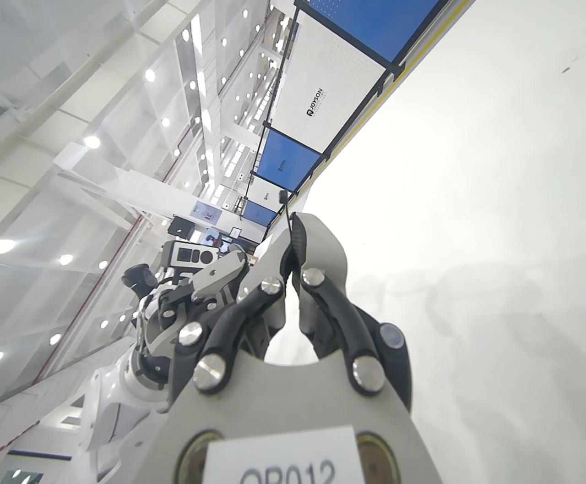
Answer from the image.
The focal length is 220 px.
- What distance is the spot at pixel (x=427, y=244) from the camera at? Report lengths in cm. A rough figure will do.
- Its depth is about 18 centimetres.
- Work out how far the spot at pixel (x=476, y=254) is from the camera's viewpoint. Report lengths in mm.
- 140 millimetres.
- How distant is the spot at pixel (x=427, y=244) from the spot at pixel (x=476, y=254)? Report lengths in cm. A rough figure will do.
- I'd say 4 centimetres.
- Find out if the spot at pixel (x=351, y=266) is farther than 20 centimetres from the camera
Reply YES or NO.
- YES.
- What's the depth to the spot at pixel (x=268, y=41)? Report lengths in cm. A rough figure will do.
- It's 591 centimetres away.
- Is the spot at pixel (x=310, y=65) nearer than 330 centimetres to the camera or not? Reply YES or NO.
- YES.
